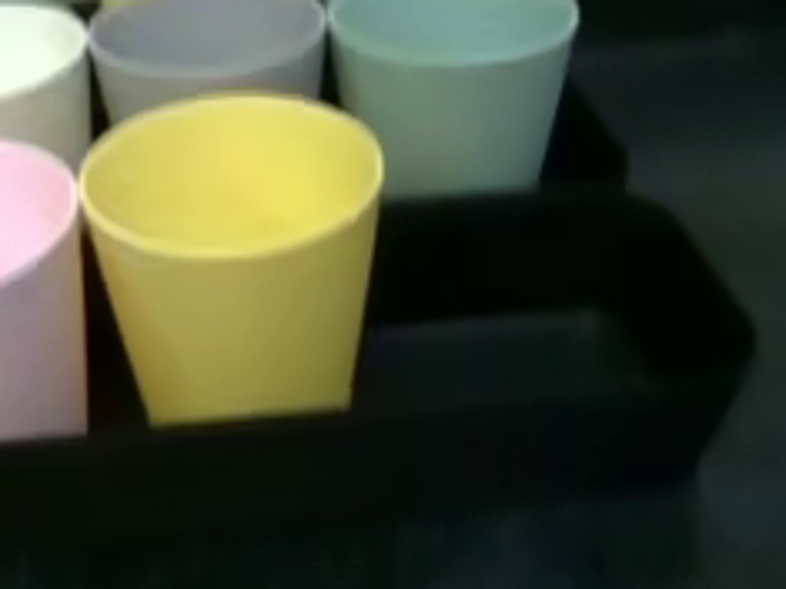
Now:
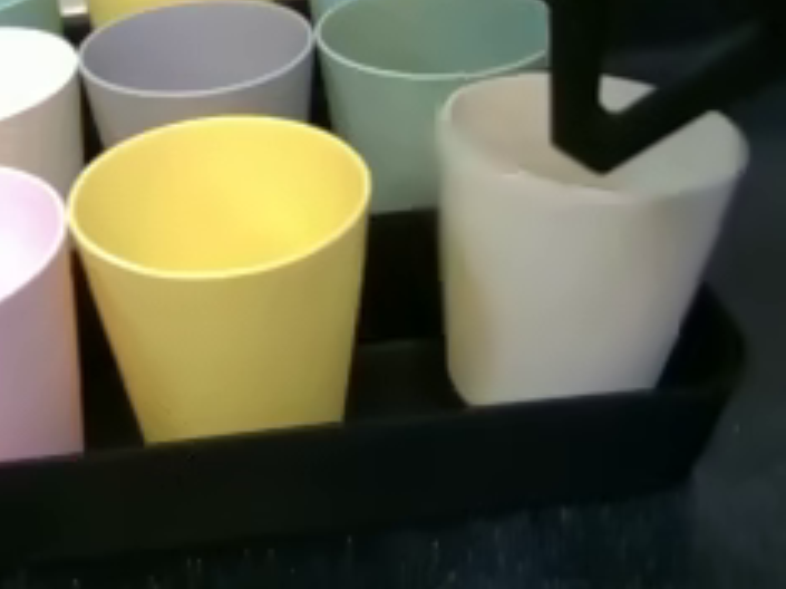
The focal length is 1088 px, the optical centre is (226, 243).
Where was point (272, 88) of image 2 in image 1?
[284, 69]
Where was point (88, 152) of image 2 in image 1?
[96, 128]
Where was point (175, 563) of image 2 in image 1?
[178, 546]
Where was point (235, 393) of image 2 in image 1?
[243, 377]
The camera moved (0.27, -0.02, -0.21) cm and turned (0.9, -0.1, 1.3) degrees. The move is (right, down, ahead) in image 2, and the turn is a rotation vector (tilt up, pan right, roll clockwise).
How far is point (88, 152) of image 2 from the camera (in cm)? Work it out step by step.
Match in image 1: (96, 128)
Lens distortion: small
With the camera's turn undone = (96, 128) rotated by (-0.9, 0.1, -1.3) degrees = (96, 148)
Disparity in x = 96 − 88 = 8 px, too small to triangulate
Estimated depth ≈ 35.1 cm
